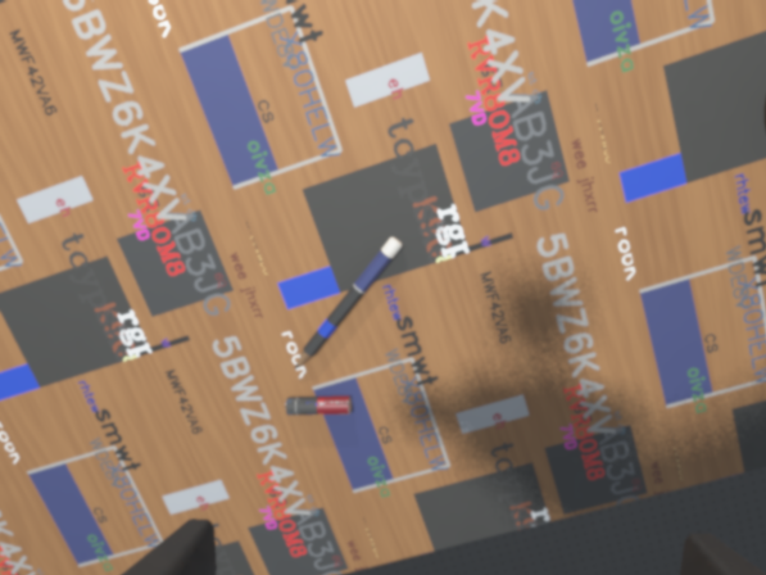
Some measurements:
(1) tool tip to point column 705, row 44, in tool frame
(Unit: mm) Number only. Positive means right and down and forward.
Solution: (+185, -174, +291)
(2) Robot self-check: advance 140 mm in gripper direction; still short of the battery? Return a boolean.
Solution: true
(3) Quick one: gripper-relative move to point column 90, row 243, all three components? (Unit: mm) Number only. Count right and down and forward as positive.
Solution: (-255, -40, +308)
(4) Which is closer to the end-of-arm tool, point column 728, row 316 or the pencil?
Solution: pencil
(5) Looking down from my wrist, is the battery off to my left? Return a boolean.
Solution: true
